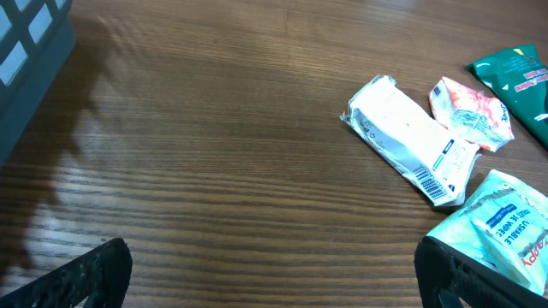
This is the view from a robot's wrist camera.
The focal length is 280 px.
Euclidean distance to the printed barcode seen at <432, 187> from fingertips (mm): 190
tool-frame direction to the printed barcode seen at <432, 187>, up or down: down
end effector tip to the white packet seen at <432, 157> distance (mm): 197
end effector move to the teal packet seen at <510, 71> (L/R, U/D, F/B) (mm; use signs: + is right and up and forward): (289, 15, 278)
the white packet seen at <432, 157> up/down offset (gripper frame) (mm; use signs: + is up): -34
